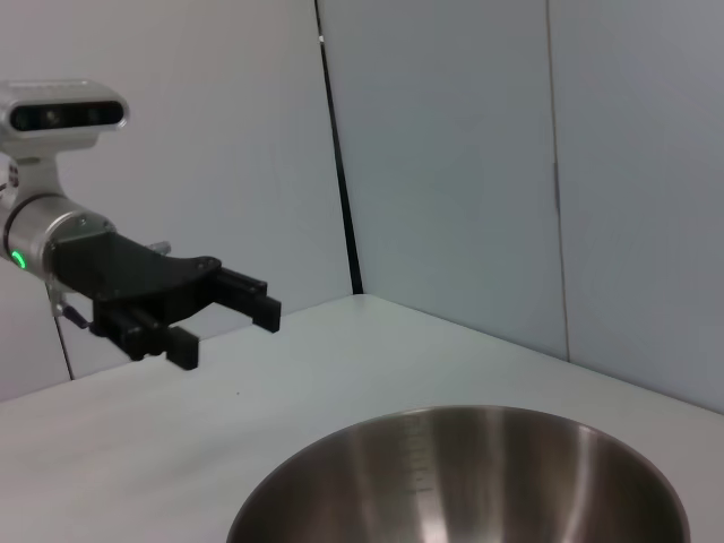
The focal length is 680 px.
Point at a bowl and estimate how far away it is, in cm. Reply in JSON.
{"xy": [464, 476], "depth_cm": 43.5}
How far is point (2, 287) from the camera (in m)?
0.784
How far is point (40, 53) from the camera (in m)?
0.761
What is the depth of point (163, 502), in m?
0.551
